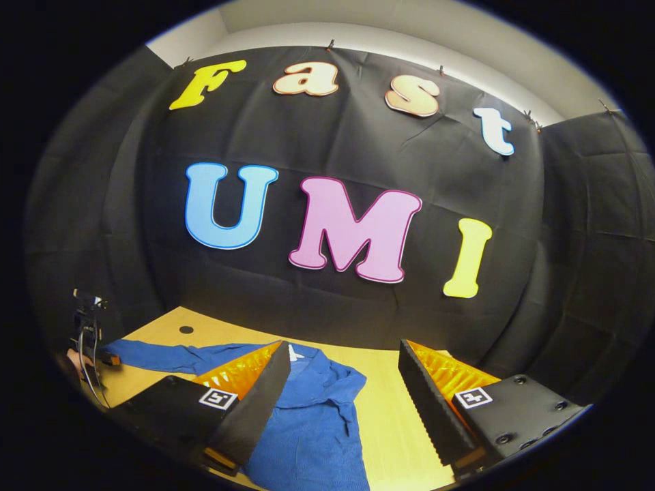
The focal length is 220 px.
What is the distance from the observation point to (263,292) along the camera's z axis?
0.684 m

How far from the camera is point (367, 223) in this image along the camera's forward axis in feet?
2.032

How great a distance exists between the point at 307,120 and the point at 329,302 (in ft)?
2.210

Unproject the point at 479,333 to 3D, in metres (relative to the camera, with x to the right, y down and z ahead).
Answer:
(0.641, 0.425, 0.683)

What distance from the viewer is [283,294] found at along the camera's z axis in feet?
2.233

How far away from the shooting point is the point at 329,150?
23.73 inches

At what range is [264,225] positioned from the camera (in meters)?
0.641

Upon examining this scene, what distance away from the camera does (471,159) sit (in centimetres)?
60.3

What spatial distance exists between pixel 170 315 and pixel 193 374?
36.2 centimetres

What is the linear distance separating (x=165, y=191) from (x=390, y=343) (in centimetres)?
106.1

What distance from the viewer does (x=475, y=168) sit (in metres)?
0.606

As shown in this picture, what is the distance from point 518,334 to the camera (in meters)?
0.593

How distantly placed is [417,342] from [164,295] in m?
1.062

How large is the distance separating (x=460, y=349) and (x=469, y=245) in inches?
20.44

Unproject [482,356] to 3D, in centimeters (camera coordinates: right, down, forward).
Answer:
(72.5, 59.9, 70.8)

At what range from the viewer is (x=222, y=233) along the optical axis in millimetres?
643

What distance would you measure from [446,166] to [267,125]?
0.613 metres

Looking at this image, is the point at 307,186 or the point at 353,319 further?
the point at 353,319

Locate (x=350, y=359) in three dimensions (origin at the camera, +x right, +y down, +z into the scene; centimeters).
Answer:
(7.0, 42.9, 63.2)

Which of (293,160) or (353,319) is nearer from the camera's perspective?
(293,160)
